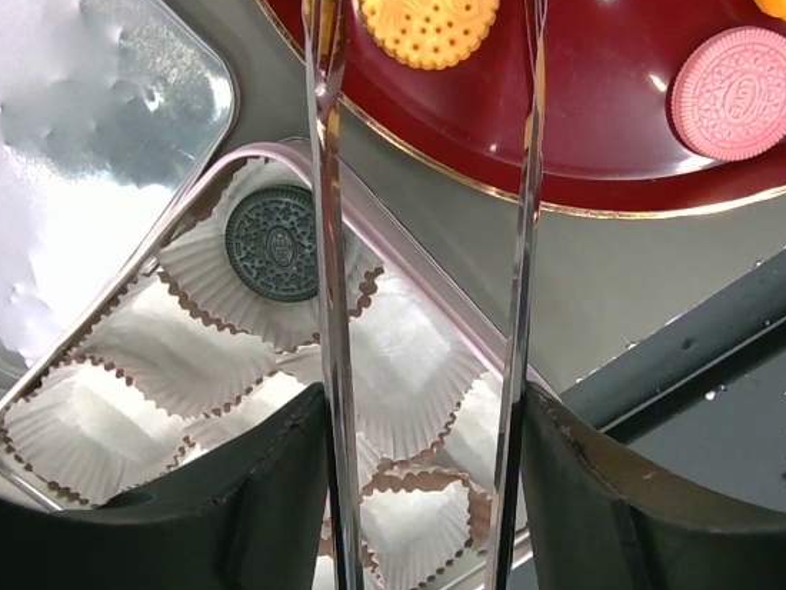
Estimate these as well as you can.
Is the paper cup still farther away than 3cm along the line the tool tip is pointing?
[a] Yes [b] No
a
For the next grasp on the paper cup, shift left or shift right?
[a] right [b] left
b
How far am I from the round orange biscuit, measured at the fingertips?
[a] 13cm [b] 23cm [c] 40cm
a
